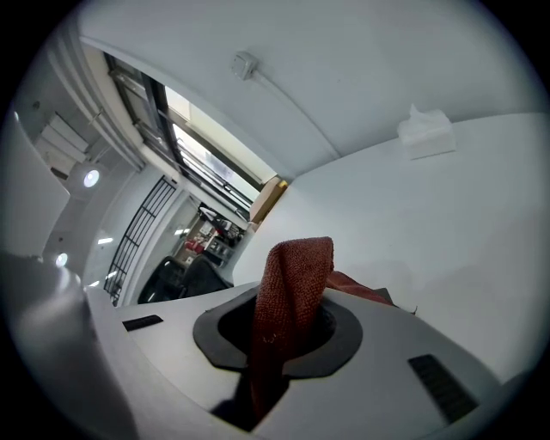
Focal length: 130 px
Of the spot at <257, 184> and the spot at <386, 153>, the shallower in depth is the spot at <386, 153>.
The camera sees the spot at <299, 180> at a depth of 63 centimeters.
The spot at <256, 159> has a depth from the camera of 130 centimeters.
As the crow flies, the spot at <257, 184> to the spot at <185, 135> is 131 centimeters.
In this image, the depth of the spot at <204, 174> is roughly 217 centimeters.
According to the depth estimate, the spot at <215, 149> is 138 centimeters from the camera.
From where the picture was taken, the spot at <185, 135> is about 143 centimeters away.
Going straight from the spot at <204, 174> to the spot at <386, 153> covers 261 centimeters.
